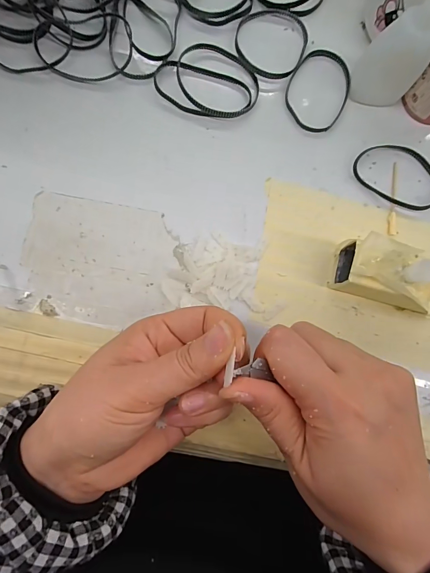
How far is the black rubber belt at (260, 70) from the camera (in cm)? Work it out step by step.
Opposite edges: (234, 44), (307, 44)
Real size ≈ 5.7 cm
Size in pixels = 307 - 234 = 73 px
Focal length ≈ 350 px
Depth = focal length × real size / size in pixels = 350 × 5.7 / 73 = 27.3 cm
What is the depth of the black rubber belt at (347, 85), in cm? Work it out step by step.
Opposite edges: (317, 49), (317, 133)
Real size ≈ 6.6 cm
Size in pixels = 133 - 49 = 84 px
Depth = focal length × real size / size in pixels = 350 × 6.6 / 84 = 27.5 cm
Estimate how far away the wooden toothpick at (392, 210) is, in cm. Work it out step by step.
Opposite edges: (393, 162), (392, 236)
Real size ≈ 5.7 cm
Size in pixels = √((393 - 392)² + (236 - 162)²) = 74 px
Depth = focal length × real size / size in pixels = 350 × 5.7 / 74 = 27.0 cm
